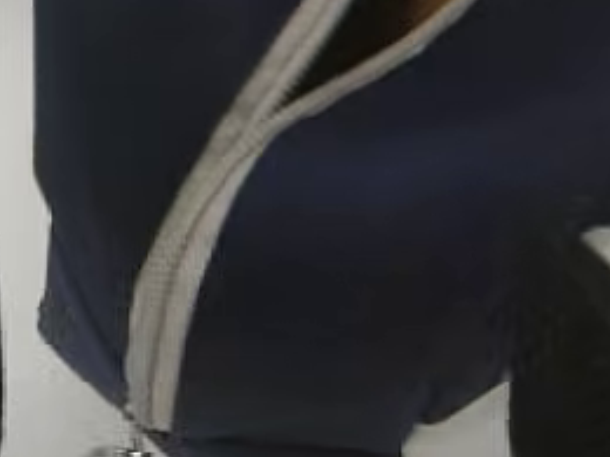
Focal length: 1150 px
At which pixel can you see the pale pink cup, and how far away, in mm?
Not in the image
From where this photo was taken, how far away is the surface at (228, 420)? Roughly is fine.
About 216 mm
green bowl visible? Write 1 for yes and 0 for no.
0
Any bag in view? Write 1 for yes and 0 for no.
1
